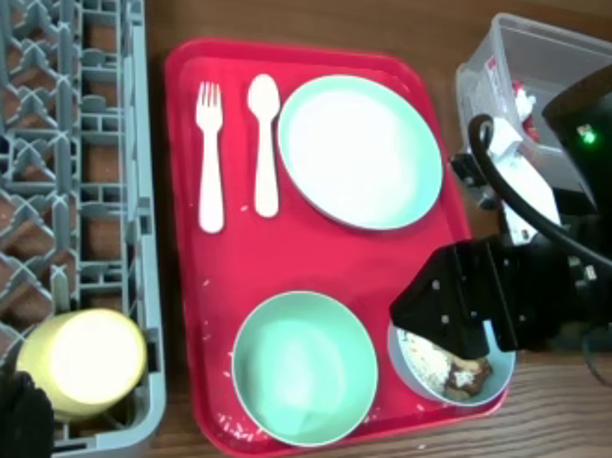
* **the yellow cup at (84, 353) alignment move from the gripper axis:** Left: 15.2 cm / down: 17.2 cm
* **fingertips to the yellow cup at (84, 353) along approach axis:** 20.8 cm
